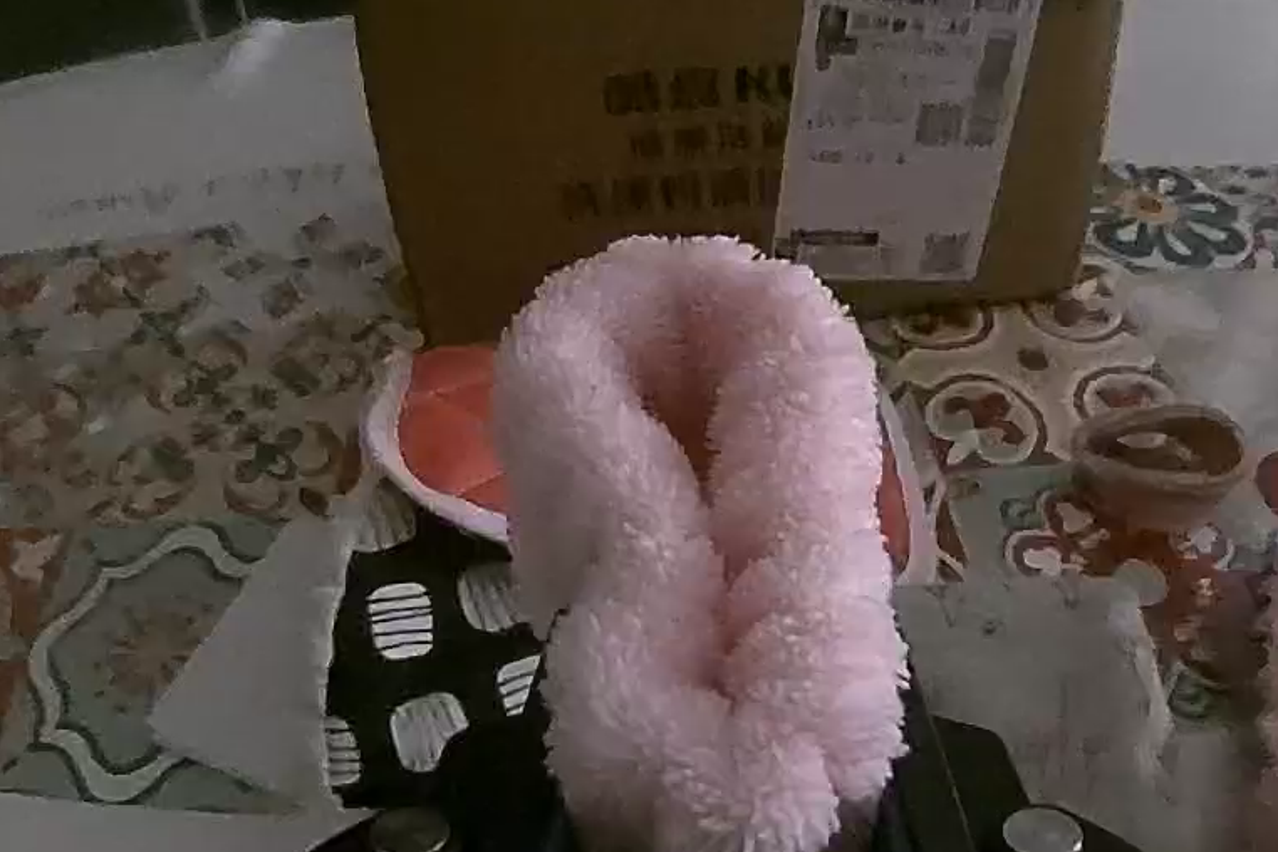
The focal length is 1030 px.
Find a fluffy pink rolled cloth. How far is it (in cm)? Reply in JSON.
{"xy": [703, 550], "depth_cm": 10.1}
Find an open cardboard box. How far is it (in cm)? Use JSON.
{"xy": [737, 81], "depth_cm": 29.5}
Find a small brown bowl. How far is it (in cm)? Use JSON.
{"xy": [1164, 458], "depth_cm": 29.1}
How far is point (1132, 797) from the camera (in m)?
0.202
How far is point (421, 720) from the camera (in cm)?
20.0
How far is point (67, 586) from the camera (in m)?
0.269
